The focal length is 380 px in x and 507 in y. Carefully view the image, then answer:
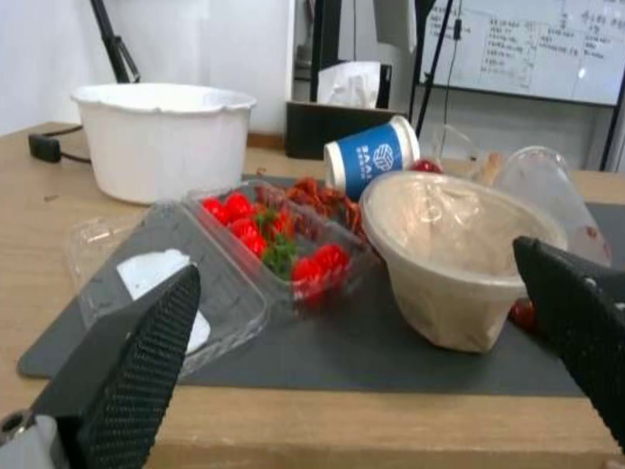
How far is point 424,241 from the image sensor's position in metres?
0.329

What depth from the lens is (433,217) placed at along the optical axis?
347mm

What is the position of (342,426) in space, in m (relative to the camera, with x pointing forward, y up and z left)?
(0.206, -0.078, -0.017)

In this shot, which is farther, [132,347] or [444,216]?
[444,216]

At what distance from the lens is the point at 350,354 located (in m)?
0.255

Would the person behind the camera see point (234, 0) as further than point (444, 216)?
Yes

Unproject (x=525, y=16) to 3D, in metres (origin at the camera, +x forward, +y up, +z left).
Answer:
(2.408, 1.068, -1.396)

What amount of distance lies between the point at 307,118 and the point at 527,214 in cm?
44.2

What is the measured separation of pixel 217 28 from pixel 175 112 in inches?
14.03

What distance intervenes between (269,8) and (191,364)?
0.592 meters

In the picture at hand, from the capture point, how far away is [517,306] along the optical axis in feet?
0.982

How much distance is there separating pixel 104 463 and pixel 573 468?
23.2 centimetres

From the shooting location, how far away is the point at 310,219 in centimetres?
36.6

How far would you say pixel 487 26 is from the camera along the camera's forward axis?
2.414m

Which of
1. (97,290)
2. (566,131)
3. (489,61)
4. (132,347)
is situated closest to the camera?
(132,347)

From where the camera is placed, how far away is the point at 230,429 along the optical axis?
19.9 centimetres

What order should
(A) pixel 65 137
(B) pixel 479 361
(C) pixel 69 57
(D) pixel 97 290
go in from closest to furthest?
(B) pixel 479 361 → (D) pixel 97 290 → (A) pixel 65 137 → (C) pixel 69 57

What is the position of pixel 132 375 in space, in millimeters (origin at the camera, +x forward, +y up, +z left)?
(81, -22, 38)

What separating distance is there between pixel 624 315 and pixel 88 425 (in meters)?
0.105

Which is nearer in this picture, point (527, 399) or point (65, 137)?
point (527, 399)

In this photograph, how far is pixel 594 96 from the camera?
2.593 m

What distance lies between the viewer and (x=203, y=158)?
0.444 m

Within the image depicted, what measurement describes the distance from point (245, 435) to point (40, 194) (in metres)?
0.399
